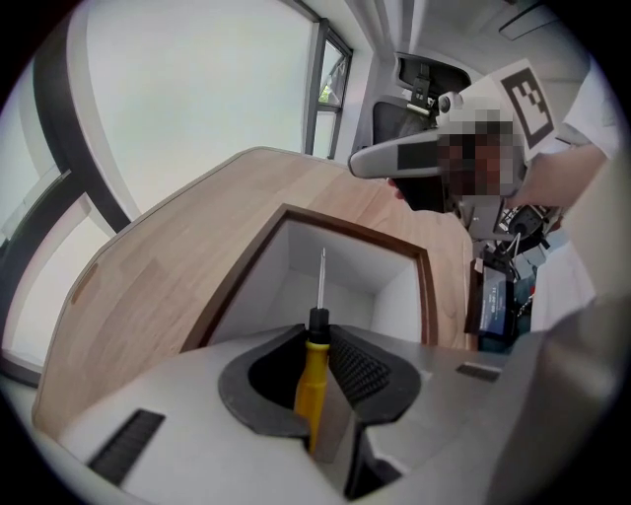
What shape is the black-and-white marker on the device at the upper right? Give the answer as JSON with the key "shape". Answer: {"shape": "square"}
Which sits further from the lens, pixel column 240, row 187 or pixel column 216, row 248? Reply in plain English. Answer: Depth comparison of pixel column 216, row 248 and pixel column 240, row 187: the farther is pixel column 240, row 187.
Find the depth of pixel column 365, row 318. In centimeters, please. Reply in plain English. Answer: The camera sees pixel column 365, row 318 at a depth of 16.1 cm.
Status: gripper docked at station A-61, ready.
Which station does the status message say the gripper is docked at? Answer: The gripper is docked at station A-61.
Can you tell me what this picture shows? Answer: A gripper holds a yellow-handled screwdriver near an open white-lined box with a brown rim on a wooden table, with a person's arm and another handheld device at the upper right.
Along the viewing direction, how far away is the box at column 357, row 226? In centimeters, please. Reply in plain English. Answer: Seen from the camera, the box at column 357, row 226 lies at a depth of 11.2 cm.
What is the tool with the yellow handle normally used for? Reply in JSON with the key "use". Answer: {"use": "turning screws"}
